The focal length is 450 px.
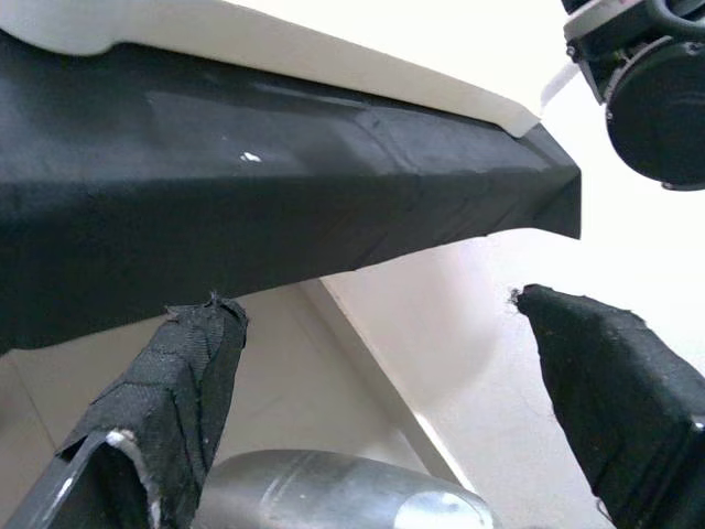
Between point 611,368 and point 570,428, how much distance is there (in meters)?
0.017

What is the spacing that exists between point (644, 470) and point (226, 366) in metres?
0.070

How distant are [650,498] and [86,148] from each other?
0.186m

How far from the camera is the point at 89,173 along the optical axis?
0.158 meters

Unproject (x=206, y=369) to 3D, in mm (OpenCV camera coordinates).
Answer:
(-25, 18, 75)

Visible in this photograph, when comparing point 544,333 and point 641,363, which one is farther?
point 544,333

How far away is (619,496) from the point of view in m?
0.068

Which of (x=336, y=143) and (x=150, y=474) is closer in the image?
(x=150, y=474)

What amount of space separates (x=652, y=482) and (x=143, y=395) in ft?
0.241

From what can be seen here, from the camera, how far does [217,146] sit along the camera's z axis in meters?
0.204

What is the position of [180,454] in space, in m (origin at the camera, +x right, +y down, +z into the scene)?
(-0.027, 0.030, 0.069)

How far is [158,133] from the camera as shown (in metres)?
0.185

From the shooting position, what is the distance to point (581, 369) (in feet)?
0.262

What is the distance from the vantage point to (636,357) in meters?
0.070

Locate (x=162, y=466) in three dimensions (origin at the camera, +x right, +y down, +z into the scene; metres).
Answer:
(-0.028, 0.030, 0.064)

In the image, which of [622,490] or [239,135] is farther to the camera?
[239,135]

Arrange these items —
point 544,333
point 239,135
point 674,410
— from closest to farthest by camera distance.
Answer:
point 674,410, point 544,333, point 239,135

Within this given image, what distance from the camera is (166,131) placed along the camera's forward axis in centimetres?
18.9

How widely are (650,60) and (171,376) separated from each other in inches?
7.66

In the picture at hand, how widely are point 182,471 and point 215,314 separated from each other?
0.028m

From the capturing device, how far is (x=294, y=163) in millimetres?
234

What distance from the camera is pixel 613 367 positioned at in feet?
0.238

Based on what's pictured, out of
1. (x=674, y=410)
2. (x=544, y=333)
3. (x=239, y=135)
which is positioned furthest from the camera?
(x=239, y=135)
